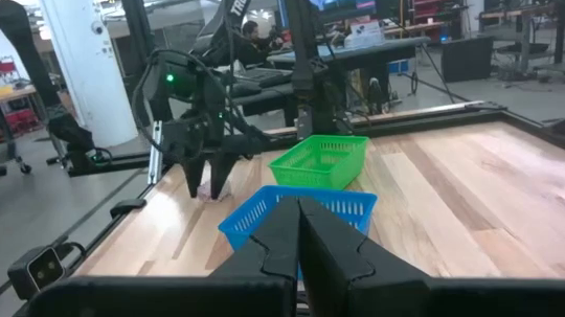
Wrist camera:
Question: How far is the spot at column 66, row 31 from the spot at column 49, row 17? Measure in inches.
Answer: 7.0 in

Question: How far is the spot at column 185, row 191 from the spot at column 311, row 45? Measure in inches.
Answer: 15.0 in

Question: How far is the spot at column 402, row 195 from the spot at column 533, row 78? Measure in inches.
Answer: 158.5 in

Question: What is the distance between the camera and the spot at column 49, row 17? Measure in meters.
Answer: 3.017 m

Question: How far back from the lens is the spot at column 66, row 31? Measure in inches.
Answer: 122.3 in

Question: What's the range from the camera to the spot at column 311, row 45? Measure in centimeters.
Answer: 68.4 cm

